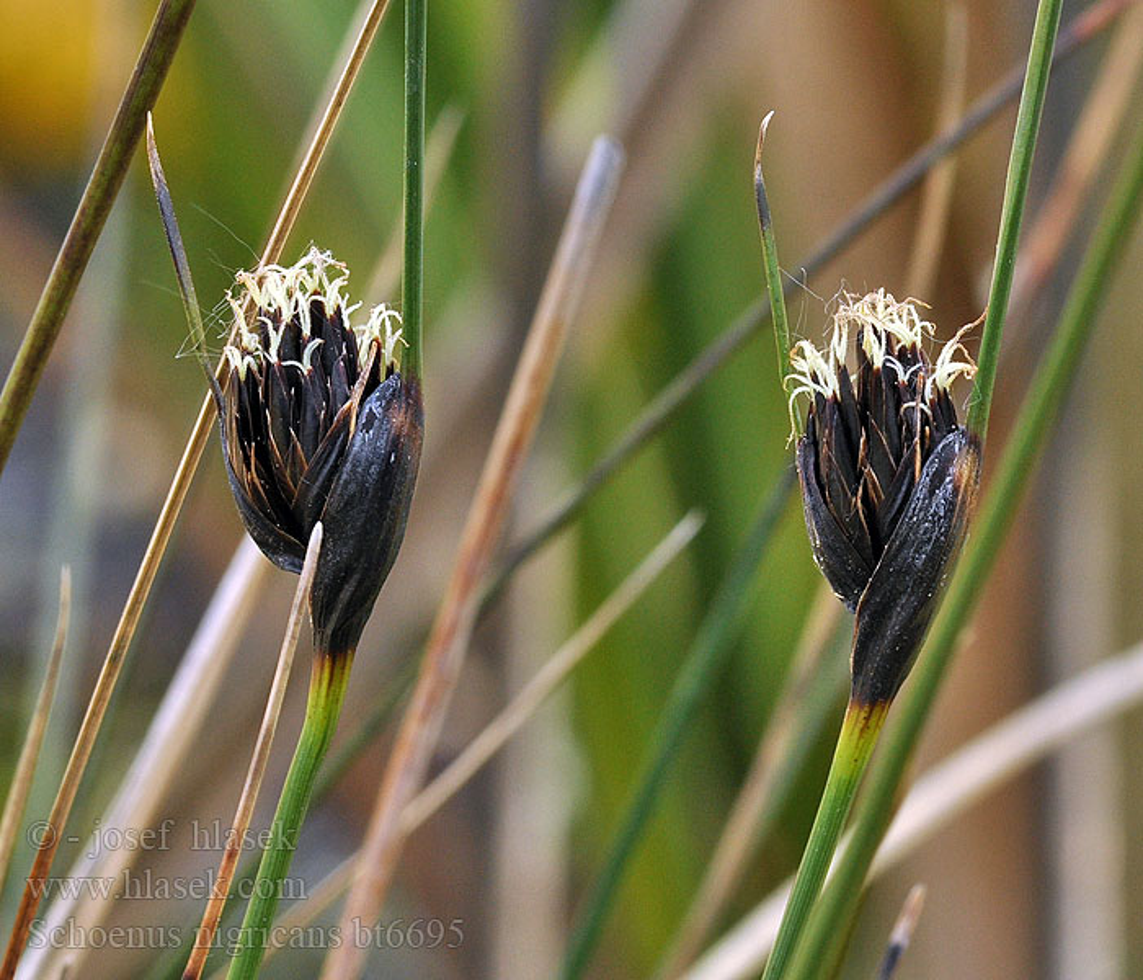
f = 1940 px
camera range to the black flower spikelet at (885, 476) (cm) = 7.2
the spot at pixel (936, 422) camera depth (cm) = 7.2
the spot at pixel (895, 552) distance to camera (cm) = 7.0
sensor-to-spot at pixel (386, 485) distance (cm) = 7.0
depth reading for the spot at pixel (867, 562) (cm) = 7.2
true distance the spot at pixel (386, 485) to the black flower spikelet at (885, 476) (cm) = 1.8
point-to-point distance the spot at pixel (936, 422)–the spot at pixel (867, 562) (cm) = 0.6
